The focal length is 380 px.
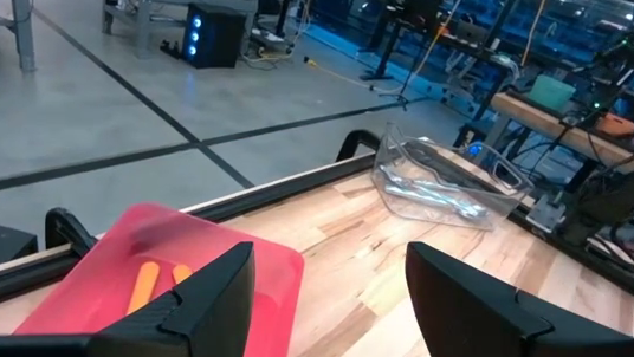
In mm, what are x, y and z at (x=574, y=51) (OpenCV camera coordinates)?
(2534, -1253, 3939)

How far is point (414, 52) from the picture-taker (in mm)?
4781

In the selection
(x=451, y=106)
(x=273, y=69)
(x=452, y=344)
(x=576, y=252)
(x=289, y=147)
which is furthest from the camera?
(x=451, y=106)

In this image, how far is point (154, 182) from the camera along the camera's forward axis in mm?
1816

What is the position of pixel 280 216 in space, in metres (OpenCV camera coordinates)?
(-0.053, 0.056, 0.554)

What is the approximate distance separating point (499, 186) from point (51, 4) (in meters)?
4.28

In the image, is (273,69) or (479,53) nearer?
(479,53)

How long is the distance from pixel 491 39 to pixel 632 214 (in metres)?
3.52

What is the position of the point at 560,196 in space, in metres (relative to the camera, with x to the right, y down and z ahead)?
(0.540, 0.041, 0.877)

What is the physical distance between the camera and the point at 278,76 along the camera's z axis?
3.82 m

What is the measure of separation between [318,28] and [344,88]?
1409 millimetres

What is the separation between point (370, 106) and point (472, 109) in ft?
4.67

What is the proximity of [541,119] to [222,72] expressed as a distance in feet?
8.32

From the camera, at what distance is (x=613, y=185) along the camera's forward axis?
2.141 feet

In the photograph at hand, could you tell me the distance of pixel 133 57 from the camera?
306.8cm

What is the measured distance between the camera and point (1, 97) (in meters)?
2.01

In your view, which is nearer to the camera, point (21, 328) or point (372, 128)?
point (21, 328)

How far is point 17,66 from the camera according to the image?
2.34 metres

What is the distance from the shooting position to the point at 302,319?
0.41 metres

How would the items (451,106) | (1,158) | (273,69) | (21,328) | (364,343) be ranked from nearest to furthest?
(21,328), (364,343), (1,158), (273,69), (451,106)

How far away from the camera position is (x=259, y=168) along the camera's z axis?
224.3 cm

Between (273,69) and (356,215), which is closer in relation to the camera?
(356,215)

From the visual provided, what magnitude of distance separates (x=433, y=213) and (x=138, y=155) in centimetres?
171.9
